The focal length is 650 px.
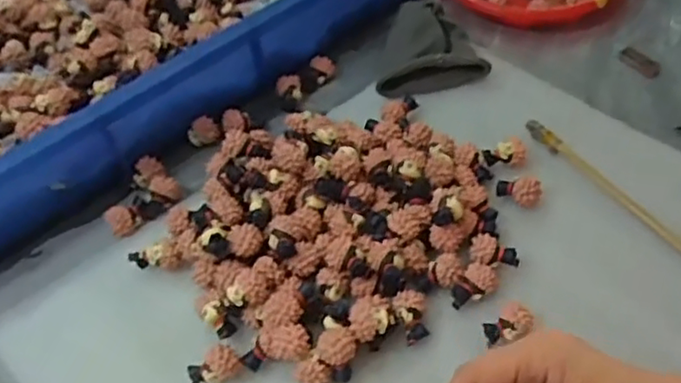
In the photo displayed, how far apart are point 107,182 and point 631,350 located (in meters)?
0.370

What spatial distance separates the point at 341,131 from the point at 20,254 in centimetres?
23.5

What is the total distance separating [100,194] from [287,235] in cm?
16.7

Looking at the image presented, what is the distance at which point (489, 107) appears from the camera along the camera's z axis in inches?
19.61

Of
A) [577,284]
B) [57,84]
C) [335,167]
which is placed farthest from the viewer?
[57,84]

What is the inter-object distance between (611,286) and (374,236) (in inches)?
5.99

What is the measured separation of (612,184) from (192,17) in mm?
383

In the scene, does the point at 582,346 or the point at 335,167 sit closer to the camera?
the point at 582,346

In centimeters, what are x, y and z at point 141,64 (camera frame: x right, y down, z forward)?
(-15.1, -9.8, 52.3)

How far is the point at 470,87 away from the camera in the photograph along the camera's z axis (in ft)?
1.658

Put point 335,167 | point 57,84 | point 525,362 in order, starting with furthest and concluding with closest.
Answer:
point 57,84 > point 335,167 > point 525,362

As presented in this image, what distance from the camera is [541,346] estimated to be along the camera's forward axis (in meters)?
0.276

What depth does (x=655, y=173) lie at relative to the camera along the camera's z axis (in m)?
0.436

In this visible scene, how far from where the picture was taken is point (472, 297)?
392 mm

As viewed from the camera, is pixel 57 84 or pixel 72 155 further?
pixel 57 84

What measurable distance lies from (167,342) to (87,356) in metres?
0.047

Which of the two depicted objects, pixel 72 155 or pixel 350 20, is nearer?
pixel 72 155

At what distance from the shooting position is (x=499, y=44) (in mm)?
541

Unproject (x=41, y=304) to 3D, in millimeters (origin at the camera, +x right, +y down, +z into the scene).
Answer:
(-186, 71, 439)

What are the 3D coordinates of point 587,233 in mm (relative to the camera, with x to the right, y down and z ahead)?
(164, 28, 417)

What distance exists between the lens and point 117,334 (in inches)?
16.33

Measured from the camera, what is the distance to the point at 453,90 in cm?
51.1

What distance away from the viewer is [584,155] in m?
0.454
